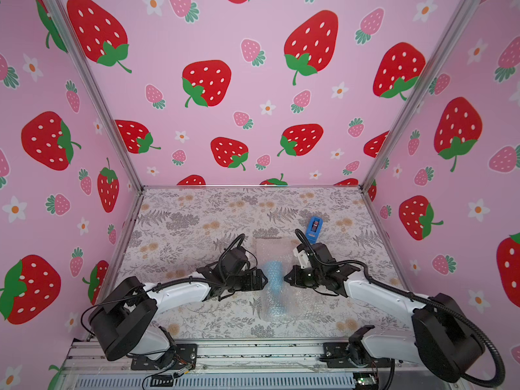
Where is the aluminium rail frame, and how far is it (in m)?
(231, 355), 0.770 m
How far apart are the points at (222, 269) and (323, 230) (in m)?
0.583
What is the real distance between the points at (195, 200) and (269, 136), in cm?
47.0
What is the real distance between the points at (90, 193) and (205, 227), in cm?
46.6
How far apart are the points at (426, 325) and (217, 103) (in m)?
0.910
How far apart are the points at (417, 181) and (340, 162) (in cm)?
33.8
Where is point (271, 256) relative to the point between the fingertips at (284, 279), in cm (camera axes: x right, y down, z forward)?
-4.6, -7.9, 2.6
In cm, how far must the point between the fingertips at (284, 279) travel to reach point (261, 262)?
10.2
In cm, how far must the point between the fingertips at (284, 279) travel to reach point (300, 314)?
13.0
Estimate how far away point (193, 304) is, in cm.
86.3
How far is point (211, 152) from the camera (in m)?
1.118
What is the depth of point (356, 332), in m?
0.695
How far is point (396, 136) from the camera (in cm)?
101.4
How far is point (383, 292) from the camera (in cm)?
52.7
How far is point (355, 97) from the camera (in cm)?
92.8
